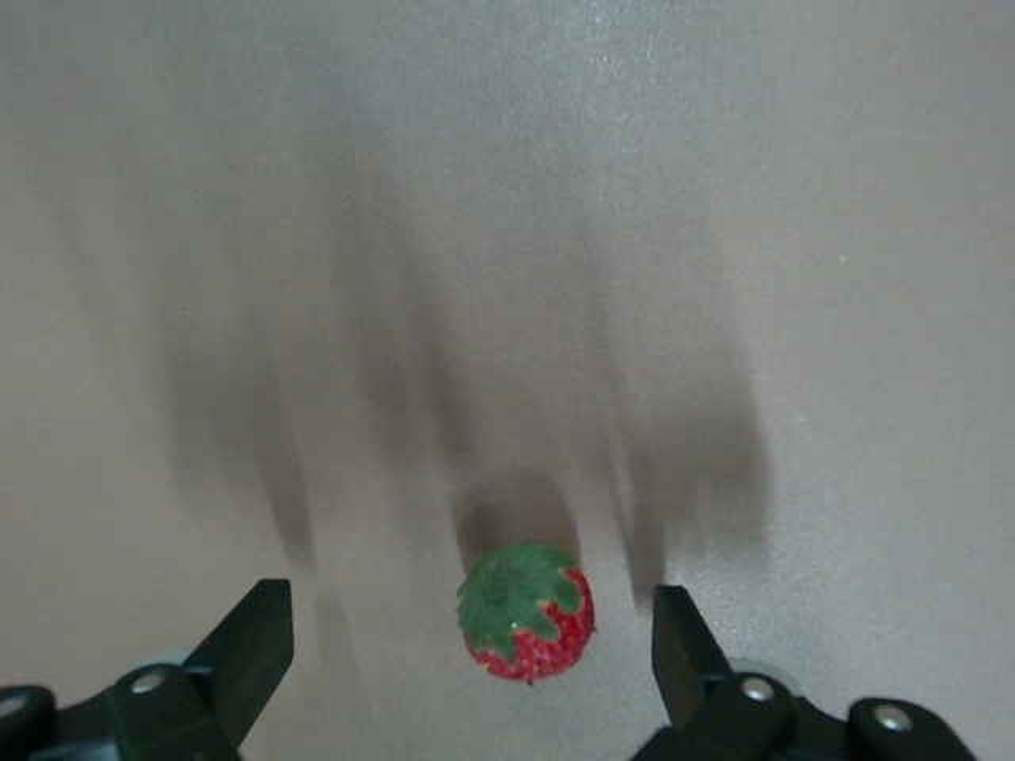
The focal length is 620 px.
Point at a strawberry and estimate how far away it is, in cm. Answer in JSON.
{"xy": [527, 617], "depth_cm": 14.3}
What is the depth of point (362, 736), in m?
0.177
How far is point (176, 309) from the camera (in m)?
0.166
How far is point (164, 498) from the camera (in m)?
0.174
